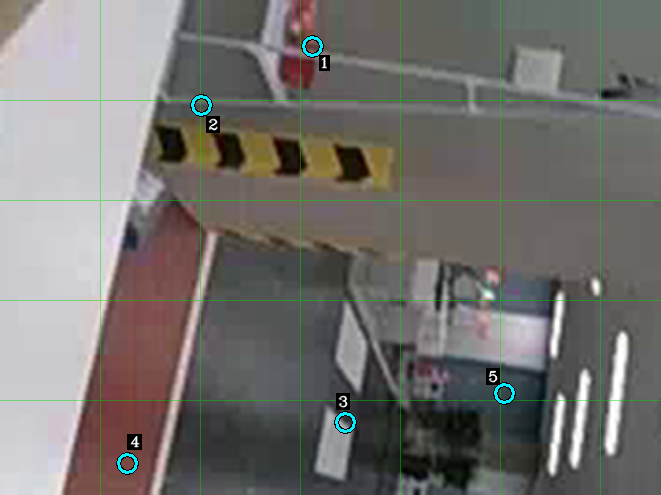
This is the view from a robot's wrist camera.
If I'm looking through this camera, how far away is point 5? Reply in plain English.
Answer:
Roughly 14.99 m.
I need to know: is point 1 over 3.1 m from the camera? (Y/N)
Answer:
N
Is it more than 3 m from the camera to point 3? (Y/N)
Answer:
Y
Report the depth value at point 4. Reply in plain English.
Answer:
Looks like 2.75 m.
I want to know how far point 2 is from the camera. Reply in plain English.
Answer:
About 2.47 m from the camera.
